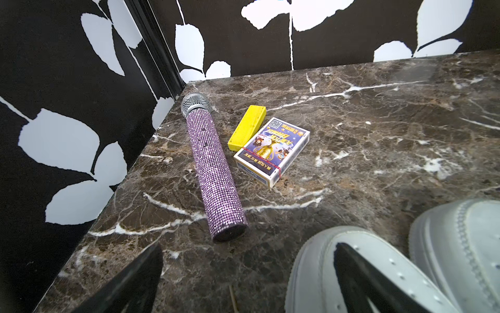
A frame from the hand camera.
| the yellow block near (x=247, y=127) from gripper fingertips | 19.5 centimeters |
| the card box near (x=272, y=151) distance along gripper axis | 13.7 centimeters |
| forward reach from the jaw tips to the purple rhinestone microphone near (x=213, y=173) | 10.5 centimeters |
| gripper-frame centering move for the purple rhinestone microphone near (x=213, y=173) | 3.6 centimeters to the left and 2.2 centimeters down |
